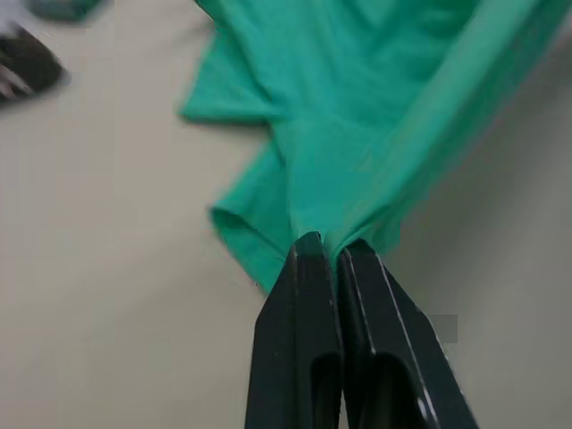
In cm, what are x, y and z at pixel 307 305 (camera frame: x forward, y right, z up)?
(6.4, 0.4, -1.6)

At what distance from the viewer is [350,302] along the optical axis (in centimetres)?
6.6

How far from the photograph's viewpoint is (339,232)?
0.084 m

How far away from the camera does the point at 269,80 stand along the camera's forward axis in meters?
0.279

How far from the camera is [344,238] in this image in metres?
0.082

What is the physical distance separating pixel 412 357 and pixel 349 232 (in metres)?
0.033

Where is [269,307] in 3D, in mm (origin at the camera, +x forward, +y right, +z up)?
(67, -3, -18)

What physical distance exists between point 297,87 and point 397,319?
0.241 metres

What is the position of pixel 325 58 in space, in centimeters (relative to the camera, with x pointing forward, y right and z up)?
(28.1, 3.4, 12.5)

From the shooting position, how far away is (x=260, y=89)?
28.6cm

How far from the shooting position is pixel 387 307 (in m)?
0.064

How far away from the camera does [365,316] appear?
2.45 inches

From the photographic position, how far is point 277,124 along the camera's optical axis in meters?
0.262

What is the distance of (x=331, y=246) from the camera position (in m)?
0.081

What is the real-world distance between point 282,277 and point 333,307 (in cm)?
1.4

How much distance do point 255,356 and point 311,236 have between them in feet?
0.104
